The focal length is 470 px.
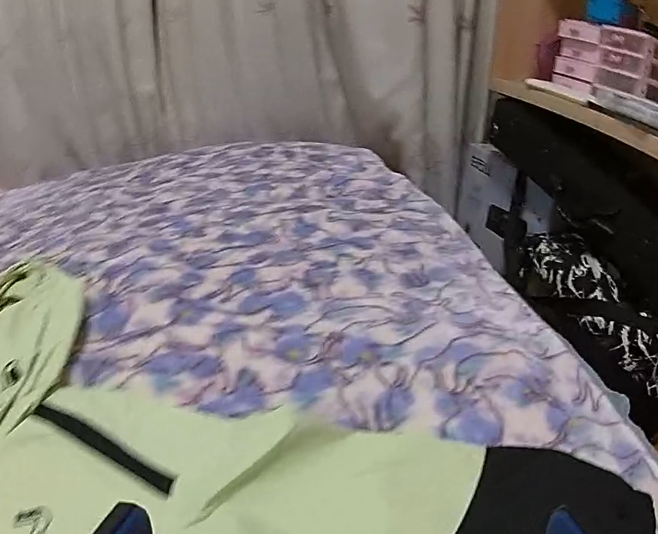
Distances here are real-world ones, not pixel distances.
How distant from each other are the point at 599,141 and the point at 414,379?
787 mm

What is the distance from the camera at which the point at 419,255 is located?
0.72 metres

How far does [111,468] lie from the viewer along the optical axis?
37.2 cm

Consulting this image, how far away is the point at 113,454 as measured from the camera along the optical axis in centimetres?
38.6

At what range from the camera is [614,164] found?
33.08 inches

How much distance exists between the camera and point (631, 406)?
67.9 centimetres

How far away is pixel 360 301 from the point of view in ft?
2.01

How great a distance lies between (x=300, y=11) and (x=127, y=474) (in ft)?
3.84

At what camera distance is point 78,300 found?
554mm

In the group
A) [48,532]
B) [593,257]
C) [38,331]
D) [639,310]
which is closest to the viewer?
[48,532]

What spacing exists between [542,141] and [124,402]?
93.4 cm

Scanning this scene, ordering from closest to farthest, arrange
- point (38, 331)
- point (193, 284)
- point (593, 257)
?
point (38, 331), point (193, 284), point (593, 257)

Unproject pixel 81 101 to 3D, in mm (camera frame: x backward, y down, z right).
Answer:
(-1141, -500, -684)

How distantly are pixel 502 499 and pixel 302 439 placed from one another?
19.0 cm

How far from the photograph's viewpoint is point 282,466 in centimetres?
38.7

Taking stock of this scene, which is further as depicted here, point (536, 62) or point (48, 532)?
point (536, 62)

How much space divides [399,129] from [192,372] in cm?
92.1

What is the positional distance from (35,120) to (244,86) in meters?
0.61

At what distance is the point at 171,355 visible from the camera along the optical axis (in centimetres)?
51.9

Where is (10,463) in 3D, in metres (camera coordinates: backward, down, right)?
(-0.362, 0.175, -0.324)

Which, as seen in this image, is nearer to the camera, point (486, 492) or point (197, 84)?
point (486, 492)

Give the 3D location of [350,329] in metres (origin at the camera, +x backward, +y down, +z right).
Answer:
(-0.564, 0.075, 0.026)

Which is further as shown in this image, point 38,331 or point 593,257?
point 593,257
